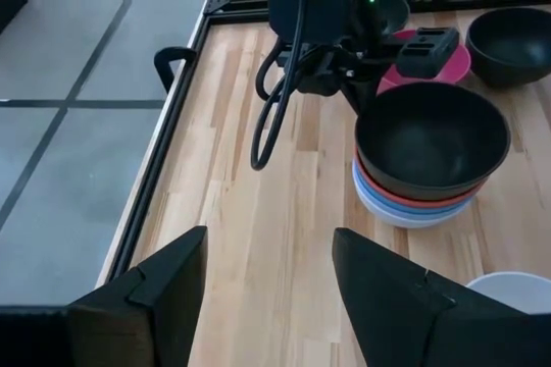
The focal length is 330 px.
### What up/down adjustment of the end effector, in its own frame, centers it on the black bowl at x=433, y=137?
Down 0.029 metres

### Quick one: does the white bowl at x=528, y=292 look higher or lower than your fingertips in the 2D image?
Lower

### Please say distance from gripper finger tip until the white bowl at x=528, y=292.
0.394 metres

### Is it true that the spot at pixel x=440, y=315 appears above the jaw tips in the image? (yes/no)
No

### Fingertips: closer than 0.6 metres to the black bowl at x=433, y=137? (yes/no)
Yes

